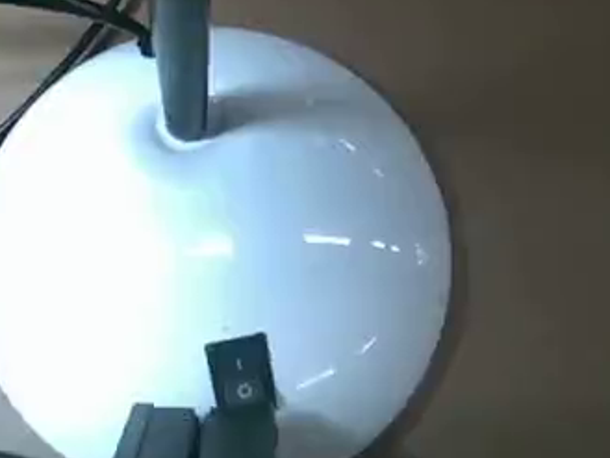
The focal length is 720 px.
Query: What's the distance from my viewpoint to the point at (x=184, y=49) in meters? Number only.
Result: 0.145
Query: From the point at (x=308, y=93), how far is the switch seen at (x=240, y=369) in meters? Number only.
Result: 0.087
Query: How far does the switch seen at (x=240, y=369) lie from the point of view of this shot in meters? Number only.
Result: 0.179
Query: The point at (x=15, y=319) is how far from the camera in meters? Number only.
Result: 0.198
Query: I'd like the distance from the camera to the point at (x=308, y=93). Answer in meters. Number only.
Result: 0.218
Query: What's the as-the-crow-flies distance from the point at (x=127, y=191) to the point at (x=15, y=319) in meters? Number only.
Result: 0.048
